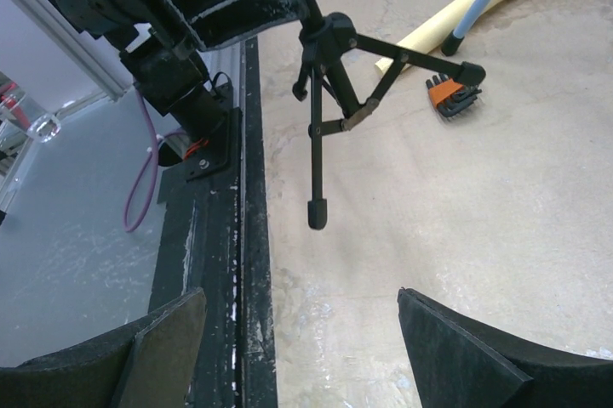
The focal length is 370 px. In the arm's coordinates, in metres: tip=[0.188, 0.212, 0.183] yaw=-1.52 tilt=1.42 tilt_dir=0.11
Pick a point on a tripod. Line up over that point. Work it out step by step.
Tripod: at (329, 37)
Spot straight below the gripper: (396, 390)
Offset right in the picture: about 0.026 m (as if seen from straight overhead; perspective puts the point's pixel left of the landing spot)
Offset up in the picture: about 0.169 m
Picture right, in the arm's axes = (cos(yaw), sin(yaw)) = (cos(-1.52), sin(-1.52)) = (0.051, -0.999)
Picture up, in the arm's axes = (-sin(yaw), cos(yaw)) = (0.999, 0.051)
Move = offset right * picture right + offset up * picture up = 0.026 * (0.051, -0.999) + 0.169 * (0.999, 0.051) = (0.170, -0.017) m
New position = tip + move = (0.188, 0.212) + (0.170, -0.017) = (0.358, 0.195) m
Distance to move = sqrt(0.170^2 + (-0.017)^2) = 0.171 m
Already lined up (within 0.02 m)? 0.171 >= 0.02, so no
